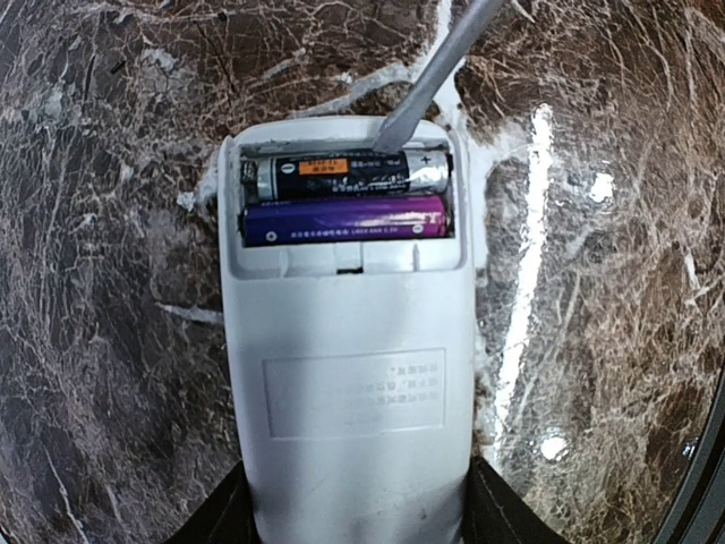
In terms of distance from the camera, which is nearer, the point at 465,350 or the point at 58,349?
the point at 465,350

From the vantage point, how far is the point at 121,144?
101mm

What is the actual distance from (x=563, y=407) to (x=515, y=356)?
2.2 centimetres

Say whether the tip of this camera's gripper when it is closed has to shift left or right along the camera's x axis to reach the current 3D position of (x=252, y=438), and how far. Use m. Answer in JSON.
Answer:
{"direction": "left", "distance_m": 0.024}

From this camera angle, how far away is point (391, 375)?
7.8 centimetres

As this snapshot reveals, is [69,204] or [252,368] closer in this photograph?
[252,368]

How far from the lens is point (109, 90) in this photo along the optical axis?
0.10 meters

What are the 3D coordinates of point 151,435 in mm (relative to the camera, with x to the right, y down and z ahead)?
(-65, 52, 107)

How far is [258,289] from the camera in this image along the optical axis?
7.7 centimetres

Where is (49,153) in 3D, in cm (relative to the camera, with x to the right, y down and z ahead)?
(-10.8, -4.3, 10.5)

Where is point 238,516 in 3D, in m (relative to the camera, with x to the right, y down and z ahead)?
(-0.026, 0.054, 0.073)

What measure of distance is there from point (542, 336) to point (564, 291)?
0.01m

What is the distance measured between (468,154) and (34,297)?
151mm

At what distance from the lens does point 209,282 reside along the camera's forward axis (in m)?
0.10

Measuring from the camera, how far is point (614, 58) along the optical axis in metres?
0.08

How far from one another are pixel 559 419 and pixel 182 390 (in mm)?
108

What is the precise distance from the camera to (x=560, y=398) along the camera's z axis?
9.2cm

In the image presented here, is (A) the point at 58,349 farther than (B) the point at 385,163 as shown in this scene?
Yes

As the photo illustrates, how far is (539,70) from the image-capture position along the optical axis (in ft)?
0.29

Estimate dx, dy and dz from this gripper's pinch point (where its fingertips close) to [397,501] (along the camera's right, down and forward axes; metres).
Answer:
(0.008, -0.001, -0.013)

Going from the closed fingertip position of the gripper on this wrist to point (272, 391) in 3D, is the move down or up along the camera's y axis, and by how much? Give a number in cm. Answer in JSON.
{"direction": "up", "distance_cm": 3.0}

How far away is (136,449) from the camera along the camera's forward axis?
0.11 metres

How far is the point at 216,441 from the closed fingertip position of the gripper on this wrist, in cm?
4.5

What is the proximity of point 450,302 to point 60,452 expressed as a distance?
156 mm

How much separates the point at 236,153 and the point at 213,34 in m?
0.05
